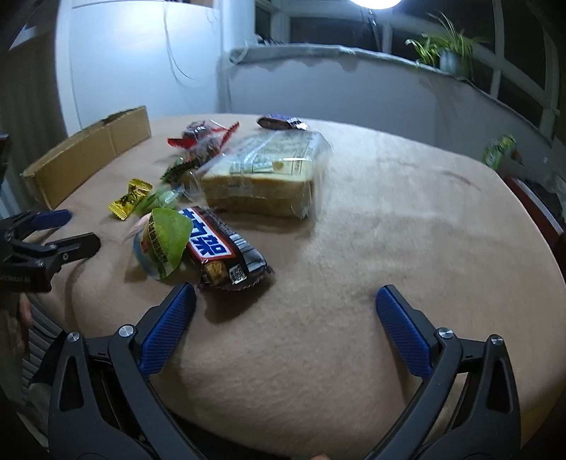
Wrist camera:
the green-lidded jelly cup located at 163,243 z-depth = 11 cm
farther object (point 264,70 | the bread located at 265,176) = point 264,70
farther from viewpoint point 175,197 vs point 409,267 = point 175,197
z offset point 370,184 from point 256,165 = 5 cm
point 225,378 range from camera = 7 cm
